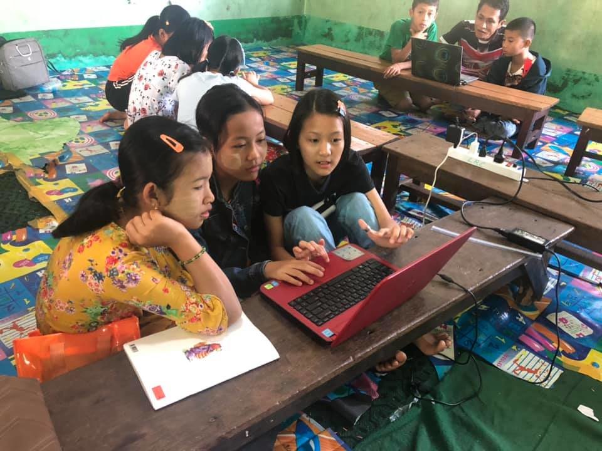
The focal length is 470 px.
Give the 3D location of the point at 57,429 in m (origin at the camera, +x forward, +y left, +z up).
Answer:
(0.71, 0.37, -0.31)

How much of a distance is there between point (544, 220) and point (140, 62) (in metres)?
2.91

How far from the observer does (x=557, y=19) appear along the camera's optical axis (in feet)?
14.2

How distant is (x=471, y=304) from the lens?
124cm

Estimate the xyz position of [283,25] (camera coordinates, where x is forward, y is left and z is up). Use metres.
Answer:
(6.07, 0.23, 2.59)

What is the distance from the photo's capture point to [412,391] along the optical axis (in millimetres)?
1415

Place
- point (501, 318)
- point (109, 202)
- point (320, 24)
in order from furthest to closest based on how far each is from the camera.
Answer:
point (320, 24), point (501, 318), point (109, 202)

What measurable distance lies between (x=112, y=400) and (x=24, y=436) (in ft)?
0.56

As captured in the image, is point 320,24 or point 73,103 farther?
point 320,24

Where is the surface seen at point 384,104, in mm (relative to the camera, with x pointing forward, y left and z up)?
(4223, -748, 1092)

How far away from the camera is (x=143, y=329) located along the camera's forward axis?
108 centimetres

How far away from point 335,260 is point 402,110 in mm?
3224

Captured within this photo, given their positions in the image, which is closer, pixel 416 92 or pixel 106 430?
pixel 106 430

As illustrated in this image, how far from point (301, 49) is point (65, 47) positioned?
2.27 metres

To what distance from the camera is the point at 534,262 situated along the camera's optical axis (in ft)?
4.98

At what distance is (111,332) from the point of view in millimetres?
954

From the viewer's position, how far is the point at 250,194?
1.48 m

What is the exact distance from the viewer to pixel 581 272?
205cm

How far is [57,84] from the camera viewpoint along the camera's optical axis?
13.1 ft

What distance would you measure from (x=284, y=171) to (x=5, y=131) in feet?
8.19

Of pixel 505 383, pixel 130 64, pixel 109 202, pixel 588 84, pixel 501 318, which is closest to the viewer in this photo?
pixel 109 202

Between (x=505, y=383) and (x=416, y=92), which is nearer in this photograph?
(x=505, y=383)

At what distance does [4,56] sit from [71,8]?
103 cm
